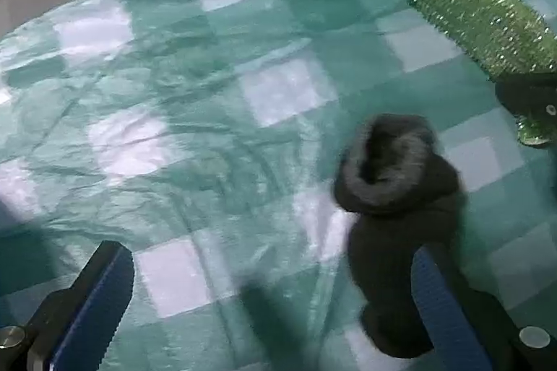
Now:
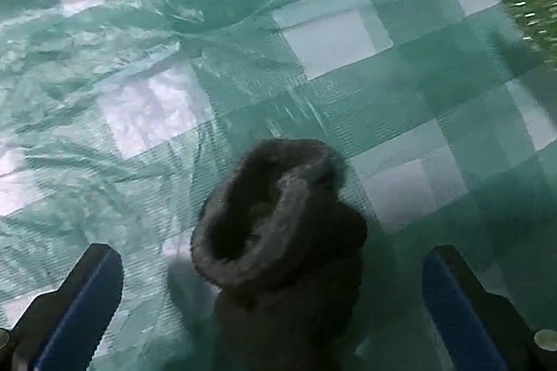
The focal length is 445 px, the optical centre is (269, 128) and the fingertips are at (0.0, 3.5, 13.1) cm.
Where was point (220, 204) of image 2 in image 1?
[361, 153]
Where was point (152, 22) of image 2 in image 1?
[283, 21]
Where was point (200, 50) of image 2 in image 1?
[323, 46]
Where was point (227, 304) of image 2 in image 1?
[364, 230]
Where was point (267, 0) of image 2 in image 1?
[372, 10]
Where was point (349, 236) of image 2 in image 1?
[447, 184]
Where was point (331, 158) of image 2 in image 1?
[431, 129]
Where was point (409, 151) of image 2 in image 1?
[480, 130]
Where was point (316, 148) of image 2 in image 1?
[418, 121]
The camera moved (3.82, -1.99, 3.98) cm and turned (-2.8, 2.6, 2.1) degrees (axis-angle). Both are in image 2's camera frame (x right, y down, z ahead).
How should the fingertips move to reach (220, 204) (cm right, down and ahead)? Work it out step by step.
Same point in image 1: (361, 153)
Lens distortion: small
With the camera's turn undone = (361, 153) rotated by (2.8, -2.6, -2.1) degrees = (340, 128)
Shift in x = 340 − 220 = 120 px
Pixels from centre = 340 − 269 = 71 px
Depth = (focal length × move right − pixels from centre × move ahead) / shift = (445 × 3.82 − 71 × 3.98) / 120 = (1699.9 − 282.58) / 120 = 1417.32 / 120 = 11.8 cm
Right of the camera = (x − centre x) × depth / focal length = (220 − 269) × 11.8 / 445 = -1.3 cm
Down from the camera = (y − centre y) × depth / focal length = (204 − 128) × 11.8 / 445 = 2.0 cm
Offset = (right, down, depth) − fingertips = (-1.3, 2.0, 11.8) − (0.0, 3.5, 13.1) = (-1.3, -1.5, -1.3) cm
Between the fingers? maybe
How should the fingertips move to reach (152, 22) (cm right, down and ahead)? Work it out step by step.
Same point in image 1: (283, 21)
Lens distortion: small
With the camera's turn undone = (283, 21) rotated by (2.8, -2.6, -2.1) degrees = (258, -2)
Shift in x = 258 − 152 = 106 px
Pixels from centre = 258 − 269 = -11 px
Depth = (focal length × move right − pixels from centre × move ahead) / shift = (445 × 3.82 − (-11) × 3.98) / 106 = (1699.9 − (-43.78)) / 106 = 1743.68 / 106 = 16.4 cm
Right of the camera ≈ -4.5 cm
Down from the camera ≈ -4.1 cm
Offset = (right, down, depth) − fingertips = (-4.5, -4.1, 16.4) − (0.0, 3.5, 13.1) = (-4.5, -7.6, 3.3) cm
Between the fingers? no
